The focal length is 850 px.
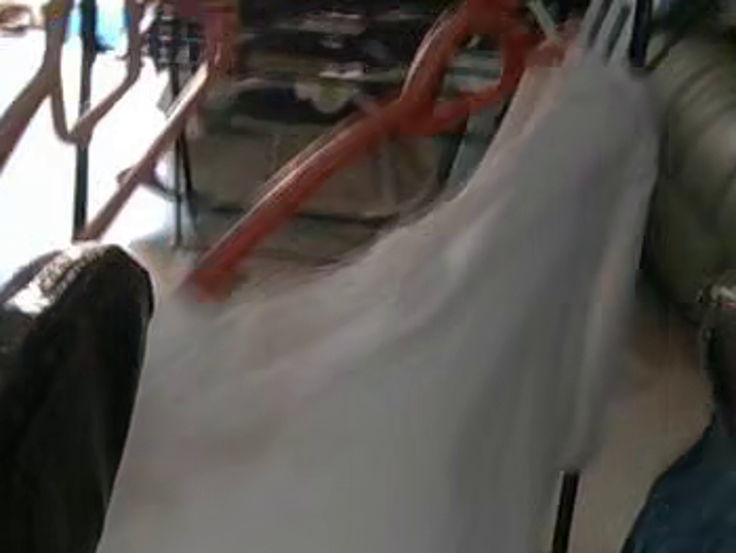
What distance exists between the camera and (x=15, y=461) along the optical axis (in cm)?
6.4

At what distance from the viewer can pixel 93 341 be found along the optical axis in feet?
0.263

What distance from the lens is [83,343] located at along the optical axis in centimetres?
7.8

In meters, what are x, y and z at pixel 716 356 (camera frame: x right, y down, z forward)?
(0.040, 0.009, 0.102)

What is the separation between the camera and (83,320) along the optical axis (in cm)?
8.0

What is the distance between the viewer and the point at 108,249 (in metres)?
0.095

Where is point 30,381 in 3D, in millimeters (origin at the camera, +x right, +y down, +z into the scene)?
(-27, 9, 69)

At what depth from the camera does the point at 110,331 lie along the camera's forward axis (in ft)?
0.280

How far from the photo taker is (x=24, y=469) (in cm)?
6.5

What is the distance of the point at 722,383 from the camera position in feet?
0.331

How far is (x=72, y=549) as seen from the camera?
7.5cm
